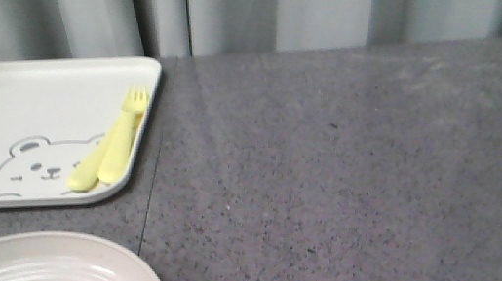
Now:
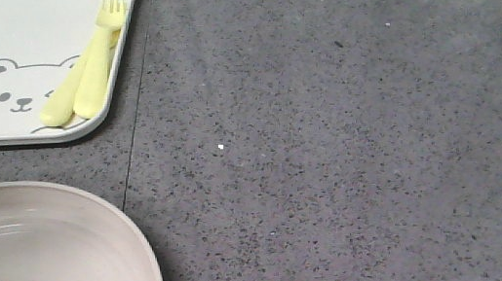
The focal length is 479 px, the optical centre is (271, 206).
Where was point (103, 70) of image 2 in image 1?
[126, 145]
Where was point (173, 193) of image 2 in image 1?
[183, 246]
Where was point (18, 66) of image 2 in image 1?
[50, 142]
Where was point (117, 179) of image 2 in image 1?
[133, 234]
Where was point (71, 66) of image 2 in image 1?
[97, 142]
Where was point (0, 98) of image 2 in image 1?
[32, 168]
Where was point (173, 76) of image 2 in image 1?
[187, 150]
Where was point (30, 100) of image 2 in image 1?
[59, 169]
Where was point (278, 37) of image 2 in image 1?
[280, 120]
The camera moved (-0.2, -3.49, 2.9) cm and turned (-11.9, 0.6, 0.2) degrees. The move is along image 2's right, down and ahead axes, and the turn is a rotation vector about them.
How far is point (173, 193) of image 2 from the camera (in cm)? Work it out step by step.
In image 1: (183, 246)
Lens distortion: small
With the camera's turn undone = (183, 246) rotated by (11.9, -0.6, -0.2) degrees = (177, 146)
Shift in y = 146 - 193 = -47 px
Pixels from centre = 146 - 206 = -60 px
Depth = (focal length * move down - pixels from centre * move ahead) / shift = (479 * (-3.49) - (-60) * 2.9) / (-47) = (-1671.71 - (-174)) / (-47) = -1497.71 / (-47) = 31.9 cm
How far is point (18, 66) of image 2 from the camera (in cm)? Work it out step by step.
In image 1: (50, 142)
Lens distortion: small
With the camera's turn undone = (50, 142) rotated by (11.9, -0.6, -0.2) degrees = (32, 37)
Shift in y = 37 - 66 = -29 px
Pixels from centre = 37 - 206 = -169 px
Depth = (focal length * move down - pixels from centre * move ahead) / shift = (479 * (-3.49) - (-169) * 2.9) / (-29) = (-1671.71 - (-490.1)) / (-29) = -1181.61 / (-29) = 40.7 cm
